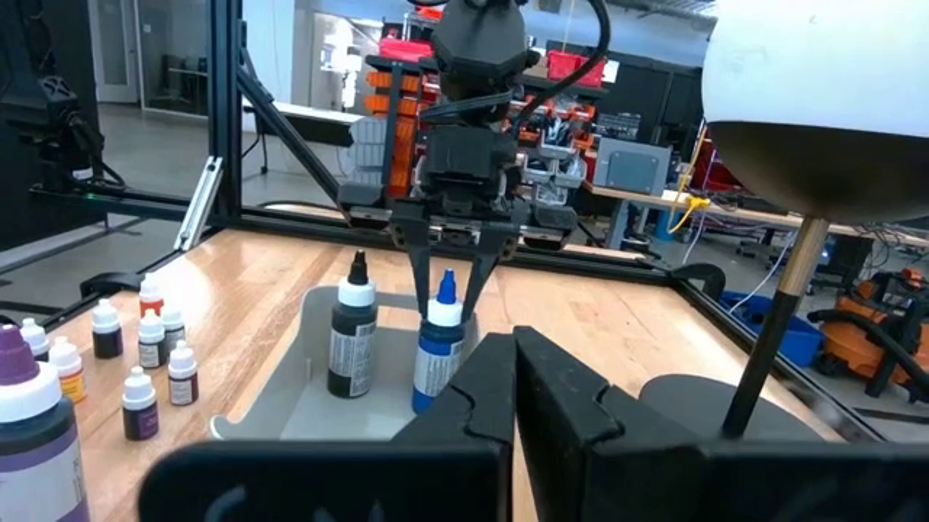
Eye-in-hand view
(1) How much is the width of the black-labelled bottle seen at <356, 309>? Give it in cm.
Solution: Roughly 3.1 cm.
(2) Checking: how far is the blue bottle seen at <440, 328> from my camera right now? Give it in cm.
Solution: About 34.3 cm from the camera.
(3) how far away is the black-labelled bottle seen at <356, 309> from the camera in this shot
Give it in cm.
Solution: The camera is 35.1 cm from the black-labelled bottle seen at <356, 309>.
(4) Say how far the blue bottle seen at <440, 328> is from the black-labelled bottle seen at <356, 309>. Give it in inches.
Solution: They're about 2.6 in apart.
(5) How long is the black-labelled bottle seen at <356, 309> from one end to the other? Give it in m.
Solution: 0.118 m end to end.
